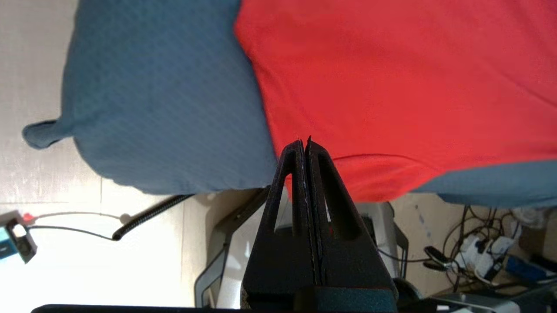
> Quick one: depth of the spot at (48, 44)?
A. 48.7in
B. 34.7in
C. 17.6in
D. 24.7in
D
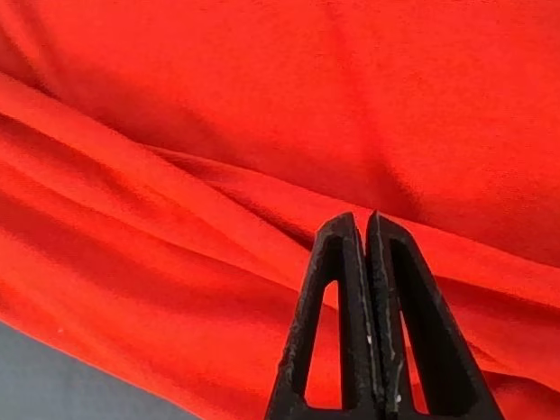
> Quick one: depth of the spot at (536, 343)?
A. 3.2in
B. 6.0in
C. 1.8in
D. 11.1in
B
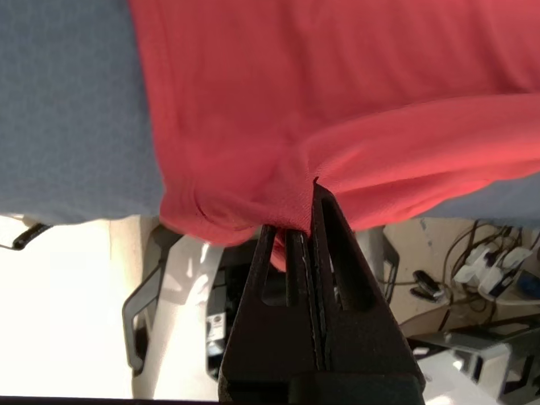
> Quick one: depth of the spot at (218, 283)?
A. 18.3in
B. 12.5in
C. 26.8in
C
